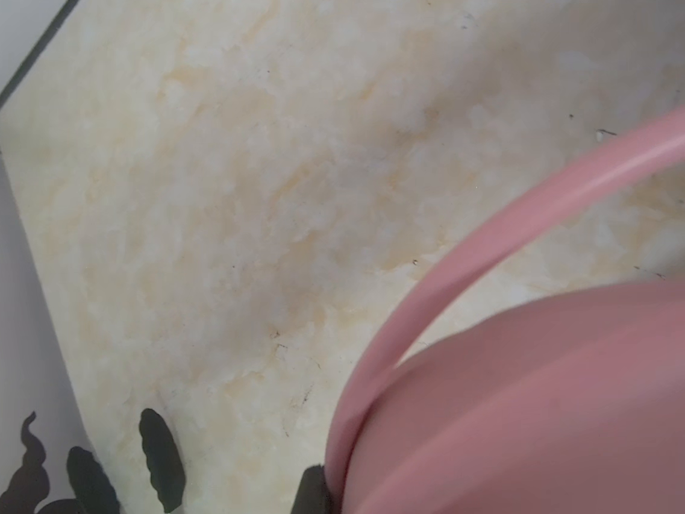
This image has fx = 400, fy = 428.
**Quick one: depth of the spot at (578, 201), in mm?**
56

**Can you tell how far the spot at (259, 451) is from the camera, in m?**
0.369

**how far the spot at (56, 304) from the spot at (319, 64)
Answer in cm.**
42.2

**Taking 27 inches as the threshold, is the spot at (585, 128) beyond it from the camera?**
no

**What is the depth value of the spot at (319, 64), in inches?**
14.0

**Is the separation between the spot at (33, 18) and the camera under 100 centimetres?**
yes

